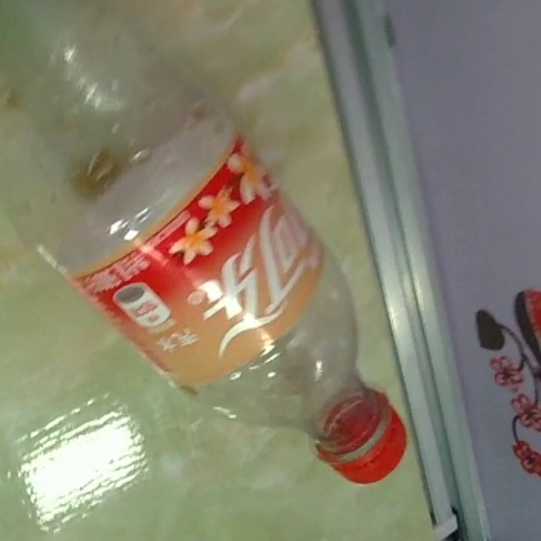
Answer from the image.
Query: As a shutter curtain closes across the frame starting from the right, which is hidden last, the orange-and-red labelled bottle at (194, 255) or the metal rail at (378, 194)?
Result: the orange-and-red labelled bottle
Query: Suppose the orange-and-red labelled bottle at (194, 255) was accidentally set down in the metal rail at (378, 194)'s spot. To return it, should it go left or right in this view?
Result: left
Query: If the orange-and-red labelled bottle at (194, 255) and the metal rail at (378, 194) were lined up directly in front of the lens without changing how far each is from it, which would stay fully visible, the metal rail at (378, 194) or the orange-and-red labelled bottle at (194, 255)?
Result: the orange-and-red labelled bottle
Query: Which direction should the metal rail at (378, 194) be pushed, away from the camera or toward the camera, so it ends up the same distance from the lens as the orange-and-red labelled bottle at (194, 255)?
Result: toward the camera
